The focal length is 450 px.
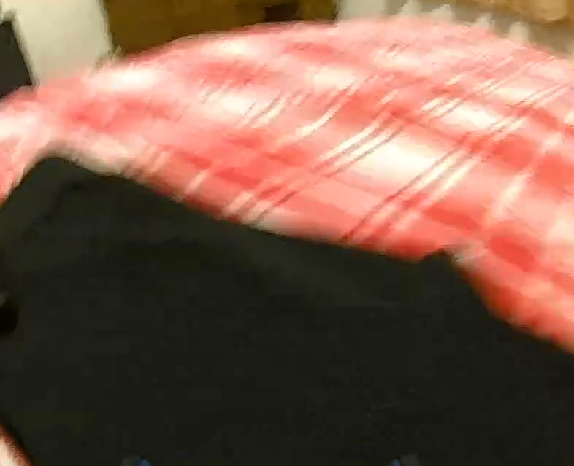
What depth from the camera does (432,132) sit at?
1.126ft

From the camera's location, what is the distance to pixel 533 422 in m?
0.116

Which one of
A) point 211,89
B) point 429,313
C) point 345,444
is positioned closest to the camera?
point 345,444

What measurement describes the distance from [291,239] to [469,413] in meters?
0.105

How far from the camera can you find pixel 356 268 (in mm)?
177

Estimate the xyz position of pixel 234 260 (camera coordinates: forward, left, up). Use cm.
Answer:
(17.9, 2.1, -1.1)

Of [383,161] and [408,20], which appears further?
[408,20]

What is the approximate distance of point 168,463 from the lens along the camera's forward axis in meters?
0.119

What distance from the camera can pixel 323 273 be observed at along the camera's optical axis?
0.570ft

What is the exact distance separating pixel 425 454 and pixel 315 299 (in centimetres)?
6.9

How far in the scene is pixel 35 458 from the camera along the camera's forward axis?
0.125m

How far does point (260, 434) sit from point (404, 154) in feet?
0.762

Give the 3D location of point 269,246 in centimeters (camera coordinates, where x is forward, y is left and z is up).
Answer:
(18.9, 0.7, -0.6)

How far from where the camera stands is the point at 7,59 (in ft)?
4.762

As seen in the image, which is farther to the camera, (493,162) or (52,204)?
(493,162)

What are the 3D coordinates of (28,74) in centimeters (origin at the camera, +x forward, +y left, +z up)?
(152.7, 100.3, 71.6)

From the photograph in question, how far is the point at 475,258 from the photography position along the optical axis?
7.95 inches

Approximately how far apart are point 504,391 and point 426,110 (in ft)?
1.051

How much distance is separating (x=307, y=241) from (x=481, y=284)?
8.0 cm

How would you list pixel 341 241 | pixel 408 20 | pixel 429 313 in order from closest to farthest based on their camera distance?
pixel 429 313 < pixel 341 241 < pixel 408 20

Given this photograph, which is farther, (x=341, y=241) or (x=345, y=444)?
(x=341, y=241)

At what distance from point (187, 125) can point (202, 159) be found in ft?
0.214

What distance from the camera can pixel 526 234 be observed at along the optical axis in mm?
222
